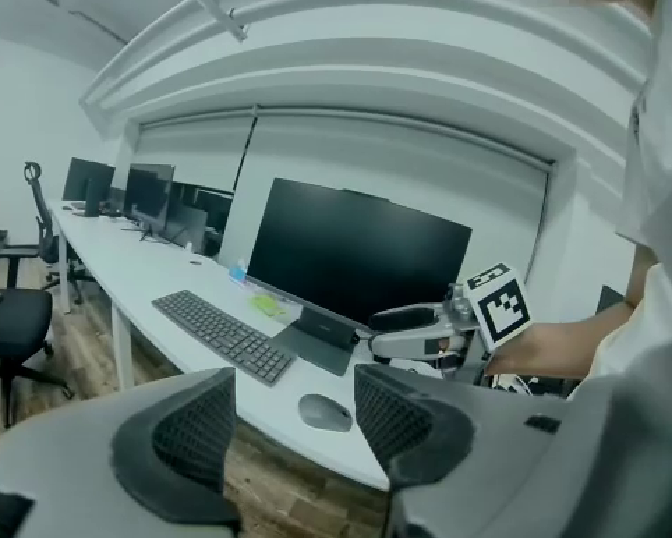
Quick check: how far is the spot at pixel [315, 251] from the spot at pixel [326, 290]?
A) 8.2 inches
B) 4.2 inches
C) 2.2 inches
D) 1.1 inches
B)
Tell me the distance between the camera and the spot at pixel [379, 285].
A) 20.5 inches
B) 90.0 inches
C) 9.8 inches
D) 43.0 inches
A)
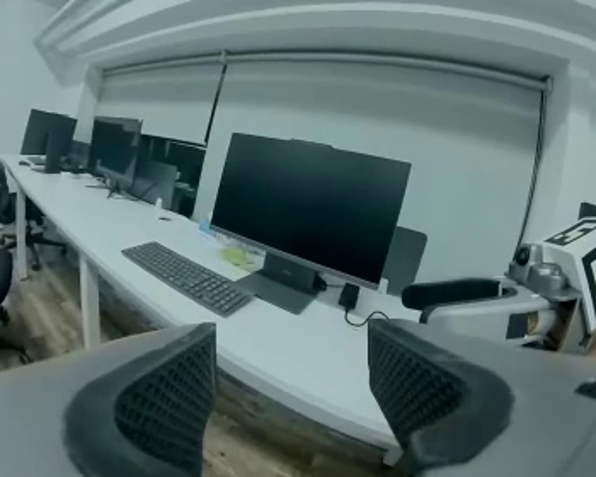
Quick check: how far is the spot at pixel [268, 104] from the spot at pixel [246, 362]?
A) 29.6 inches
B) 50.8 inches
B)
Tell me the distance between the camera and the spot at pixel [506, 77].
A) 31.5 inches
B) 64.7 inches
A)
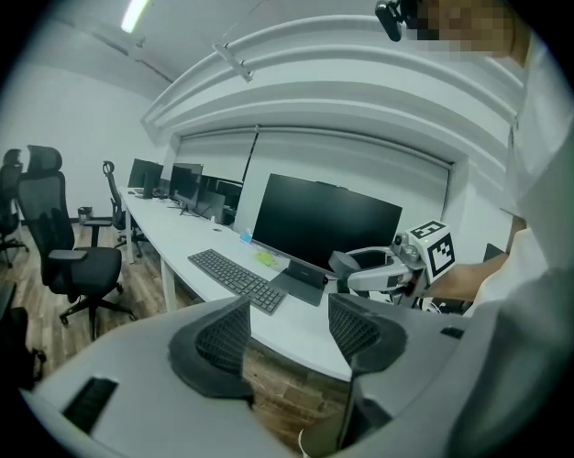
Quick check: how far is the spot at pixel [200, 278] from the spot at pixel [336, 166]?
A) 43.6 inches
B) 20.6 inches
A)
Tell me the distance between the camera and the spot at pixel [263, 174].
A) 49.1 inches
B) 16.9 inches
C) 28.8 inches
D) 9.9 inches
A)
